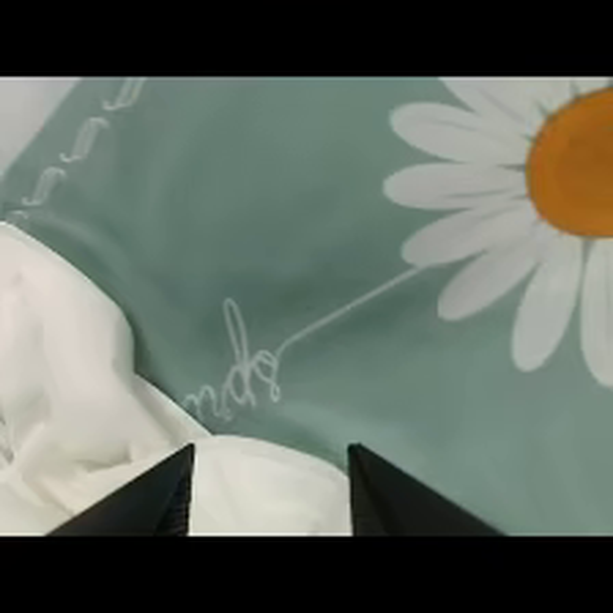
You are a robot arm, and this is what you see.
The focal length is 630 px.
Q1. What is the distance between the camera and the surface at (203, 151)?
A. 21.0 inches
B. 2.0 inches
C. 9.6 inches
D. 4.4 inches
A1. C.

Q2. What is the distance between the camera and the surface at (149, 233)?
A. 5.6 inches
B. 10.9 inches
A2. B.

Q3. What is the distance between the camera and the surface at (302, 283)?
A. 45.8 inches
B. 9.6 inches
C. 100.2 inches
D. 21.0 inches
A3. B.

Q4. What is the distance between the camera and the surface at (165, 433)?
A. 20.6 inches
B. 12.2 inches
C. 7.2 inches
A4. B.

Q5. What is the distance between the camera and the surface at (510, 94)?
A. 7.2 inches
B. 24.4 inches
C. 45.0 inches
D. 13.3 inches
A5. A.

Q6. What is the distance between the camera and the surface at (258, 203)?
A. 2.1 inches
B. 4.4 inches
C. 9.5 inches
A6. C.

